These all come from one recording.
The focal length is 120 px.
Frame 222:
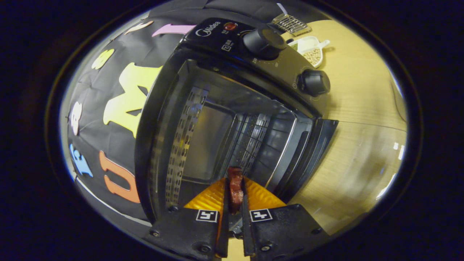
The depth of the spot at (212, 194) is 9.2 centimeters.
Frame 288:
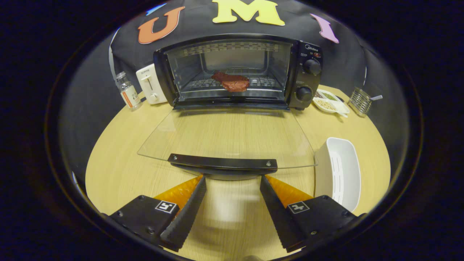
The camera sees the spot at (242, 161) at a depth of 12.7 centimeters.
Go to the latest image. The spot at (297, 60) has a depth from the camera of 15.1 centimeters.
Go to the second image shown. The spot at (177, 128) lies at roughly 23.3 centimeters from the camera.
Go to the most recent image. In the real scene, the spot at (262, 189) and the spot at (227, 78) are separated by 25.7 centimeters, point to point.
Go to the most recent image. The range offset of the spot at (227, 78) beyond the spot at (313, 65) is 10.4 centimeters.
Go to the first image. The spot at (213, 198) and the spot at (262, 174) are 9.5 centimeters apart.
